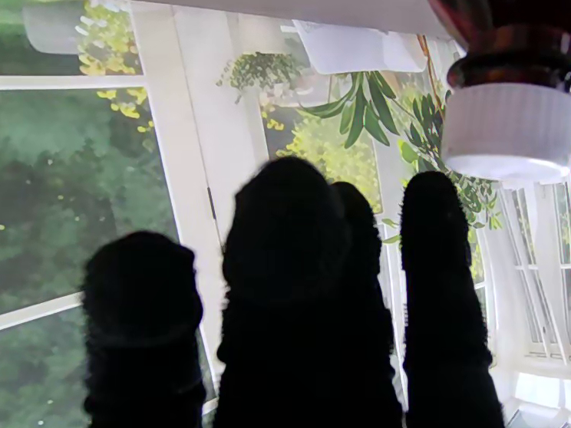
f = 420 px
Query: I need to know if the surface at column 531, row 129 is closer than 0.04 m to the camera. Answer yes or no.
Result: No.
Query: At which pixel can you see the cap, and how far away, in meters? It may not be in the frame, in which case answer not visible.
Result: column 508, row 131, 0.09 m
